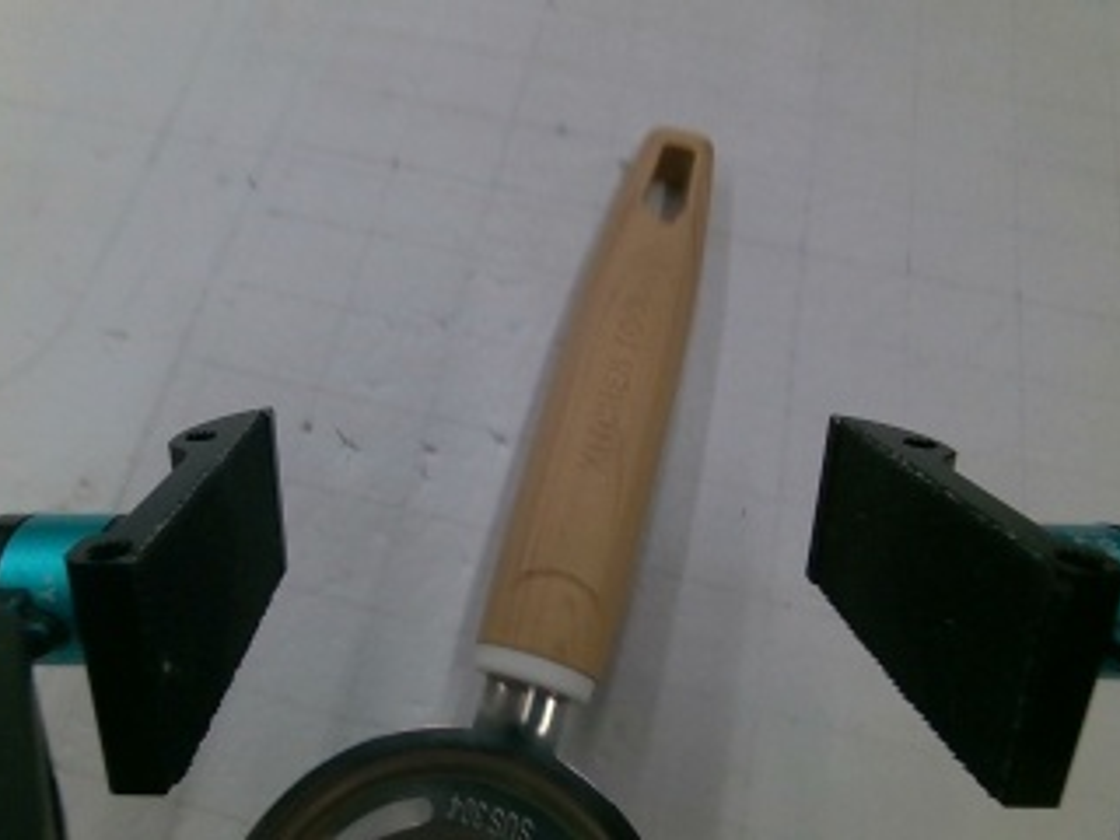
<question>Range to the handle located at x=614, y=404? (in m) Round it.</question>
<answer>Around 0.14 m</answer>
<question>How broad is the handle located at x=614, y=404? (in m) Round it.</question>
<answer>Around 0.02 m</answer>
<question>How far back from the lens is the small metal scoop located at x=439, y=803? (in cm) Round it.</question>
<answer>Around 12 cm</answer>
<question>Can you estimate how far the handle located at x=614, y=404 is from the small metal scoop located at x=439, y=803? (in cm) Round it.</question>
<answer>Around 7 cm</answer>
